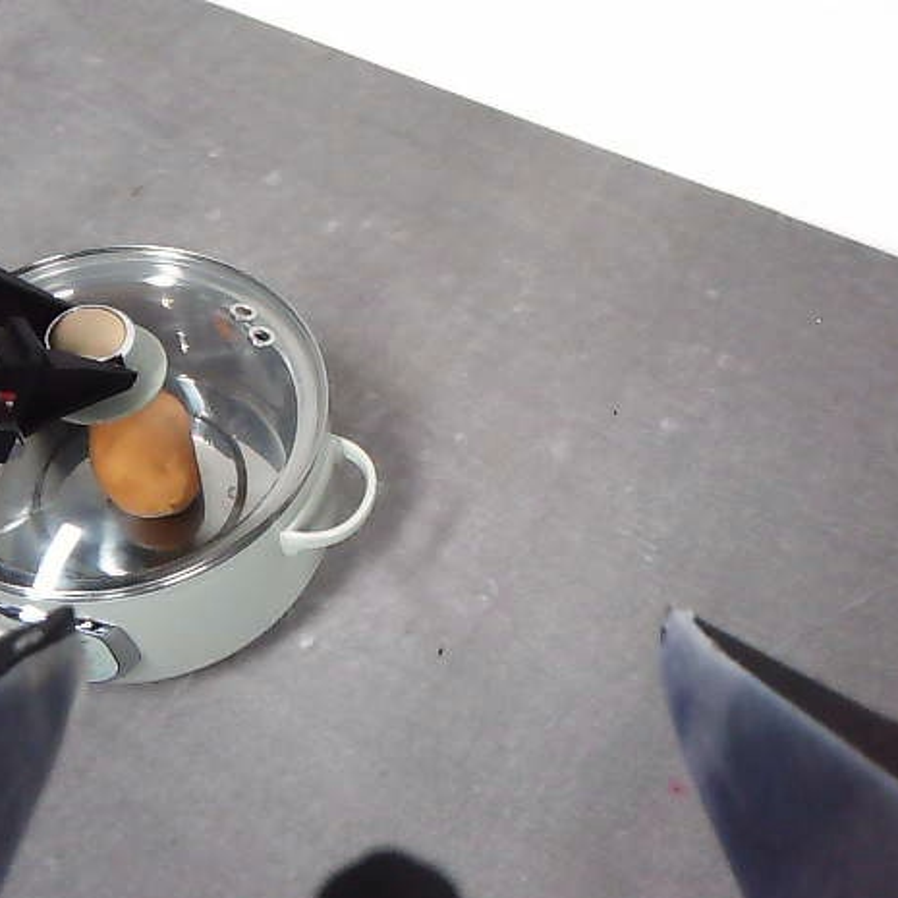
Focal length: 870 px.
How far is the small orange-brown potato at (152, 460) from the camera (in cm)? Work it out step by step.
Actual size ≈ 5.8 cm
Edge pixels: (101, 484), (192, 442)
Apparent size = √((192 − 101)² + (484 − 442)²) = 100 px
Depth = focal length × actual size / apparent size = 870 × 5.8 / 100 = 50.5 cm
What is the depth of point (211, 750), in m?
0.517
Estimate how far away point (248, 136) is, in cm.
82.2
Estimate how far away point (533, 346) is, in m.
0.695
